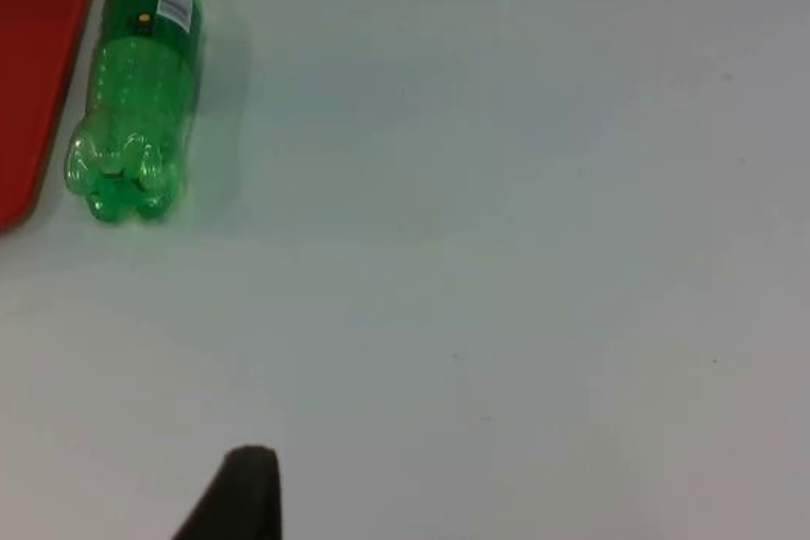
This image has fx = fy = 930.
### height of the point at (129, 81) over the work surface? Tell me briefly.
Its height is 49 millimeters.

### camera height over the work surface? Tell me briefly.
It's 379 millimeters up.

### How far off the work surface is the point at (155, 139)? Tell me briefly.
It's 40 millimeters up.

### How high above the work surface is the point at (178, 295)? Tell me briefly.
Its height is 0 millimeters.

